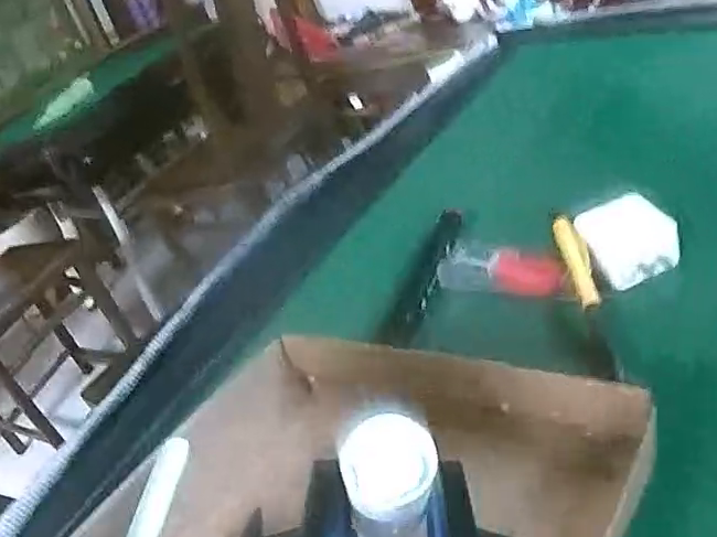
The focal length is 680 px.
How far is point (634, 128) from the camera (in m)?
0.46
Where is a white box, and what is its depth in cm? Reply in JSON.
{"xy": [631, 238], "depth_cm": 32.3}
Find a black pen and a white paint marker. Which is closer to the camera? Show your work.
Black pen: at (427, 271), depth ≈ 38.0 cm
White paint marker: at (388, 460), depth ≈ 10.7 cm
Depths: 10.7 < 38.0
Closer to the camera: white paint marker
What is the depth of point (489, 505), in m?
0.25
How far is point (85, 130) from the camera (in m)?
1.54
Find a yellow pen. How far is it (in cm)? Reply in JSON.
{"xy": [576, 260], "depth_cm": 32.4}
